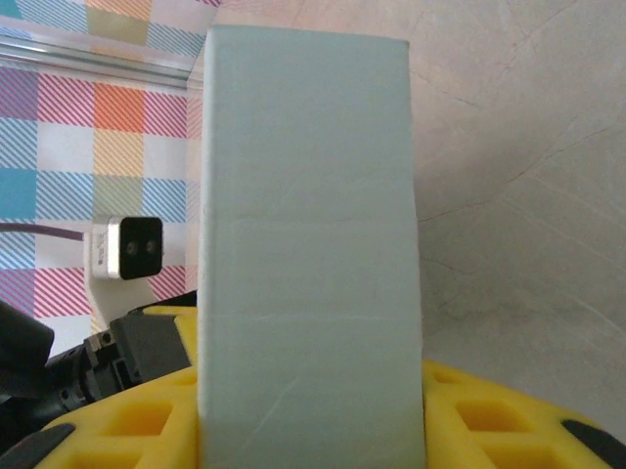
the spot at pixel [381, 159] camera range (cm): 7
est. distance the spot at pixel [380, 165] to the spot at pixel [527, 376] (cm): 9
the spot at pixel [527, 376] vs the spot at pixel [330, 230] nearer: spot at pixel [330, 230]
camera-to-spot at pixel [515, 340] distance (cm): 12
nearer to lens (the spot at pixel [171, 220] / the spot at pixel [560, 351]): spot at pixel [560, 351]
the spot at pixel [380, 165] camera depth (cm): 7
